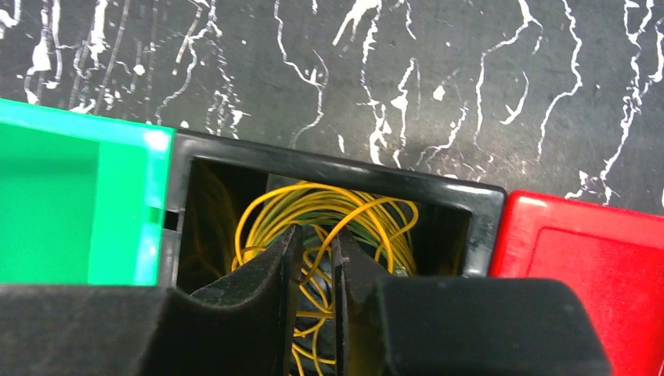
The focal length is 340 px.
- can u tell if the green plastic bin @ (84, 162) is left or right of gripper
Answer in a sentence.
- From the hand's current position, the green plastic bin @ (84, 162) is to the left.
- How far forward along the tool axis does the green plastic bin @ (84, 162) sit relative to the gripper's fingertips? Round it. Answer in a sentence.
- Depth-wise, along the approach, the green plastic bin @ (84, 162) lies in front of the fingers by 7 centimetres.
